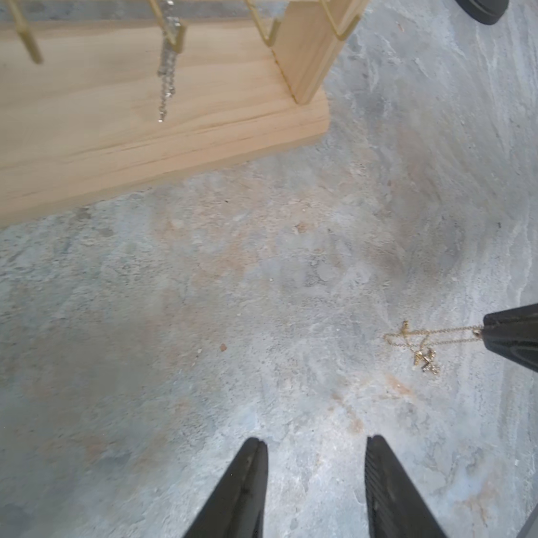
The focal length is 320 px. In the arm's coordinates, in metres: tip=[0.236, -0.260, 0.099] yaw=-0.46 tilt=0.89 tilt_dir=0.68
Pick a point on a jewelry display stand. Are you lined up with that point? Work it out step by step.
Jewelry display stand: pixel (56, 131)
Where the gripper would land if it went straight down: (241, 415)
Gap right in the picture: about -0.099 m
Gap up in the picture: about 0.122 m
Picture right, in the arm's axes = (cos(yaw), sin(yaw)) = (cos(-0.46), sin(-0.46)) = (0.896, -0.444)
Picture up, in the arm's axes = (-sin(yaw), cos(yaw)) = (0.444, 0.896)
Move = gap right * picture right + gap up * picture up = -0.099 * (0.896, -0.444) + 0.122 * (0.444, 0.896) = (-0.035, 0.153) m
Target = tip + move = (0.236, -0.260) + (-0.035, 0.153) = (0.201, -0.107) m
Distance to move = sqrt((-0.035)^2 + 0.153^2) = 0.157 m
Lined up (within 0.02 m)? 0.157 >= 0.02, so no
